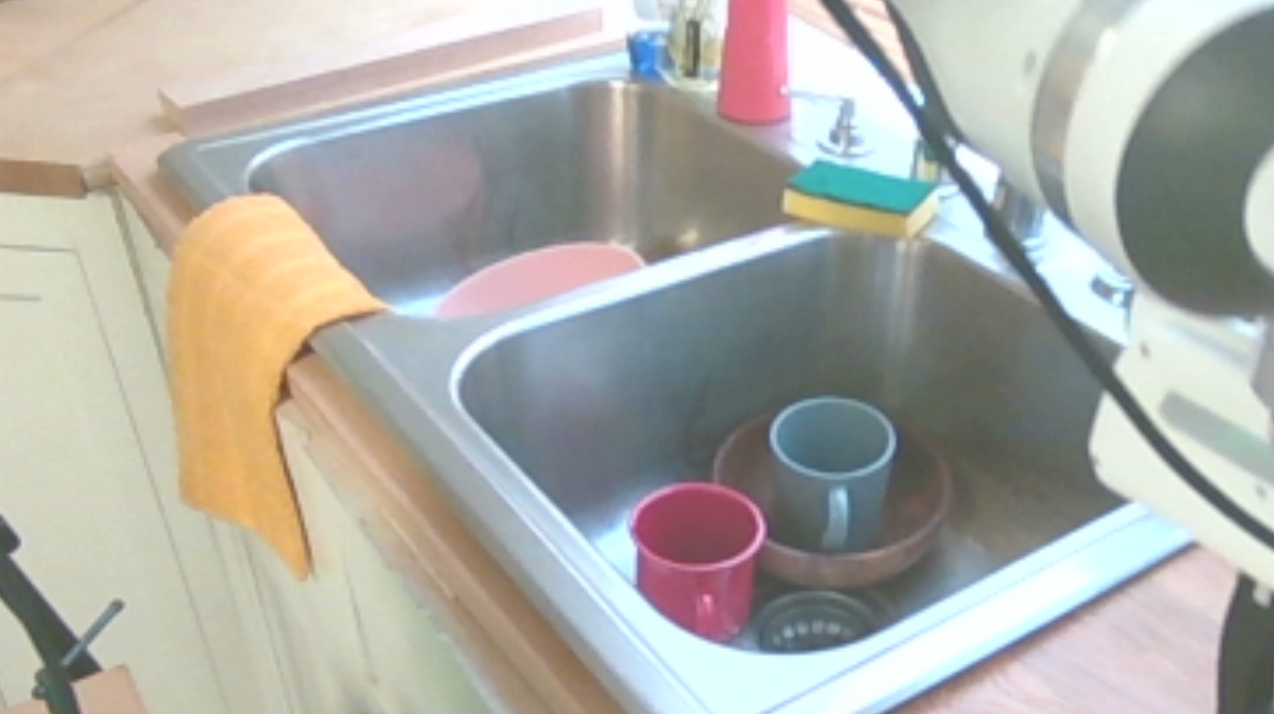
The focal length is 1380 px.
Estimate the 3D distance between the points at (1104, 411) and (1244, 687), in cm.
11.7
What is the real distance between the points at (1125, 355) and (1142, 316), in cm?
1.8
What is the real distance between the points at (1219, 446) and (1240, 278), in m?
0.159
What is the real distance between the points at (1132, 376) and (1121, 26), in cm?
19.1
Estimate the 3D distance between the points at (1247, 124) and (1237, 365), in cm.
16.7
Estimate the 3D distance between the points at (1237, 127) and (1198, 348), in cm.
17.3
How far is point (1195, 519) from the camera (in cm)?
51.0
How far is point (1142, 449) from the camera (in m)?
0.522
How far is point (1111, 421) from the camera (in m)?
0.532
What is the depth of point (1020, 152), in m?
0.395
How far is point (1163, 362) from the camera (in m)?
0.502
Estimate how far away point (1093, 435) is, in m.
0.542
